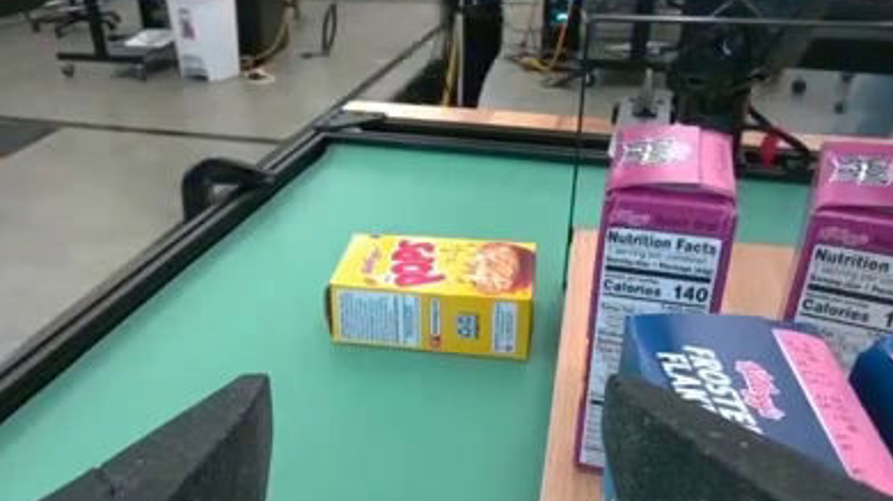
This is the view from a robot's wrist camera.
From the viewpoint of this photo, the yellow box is 430 mm away.
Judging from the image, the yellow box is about 119 mm long.
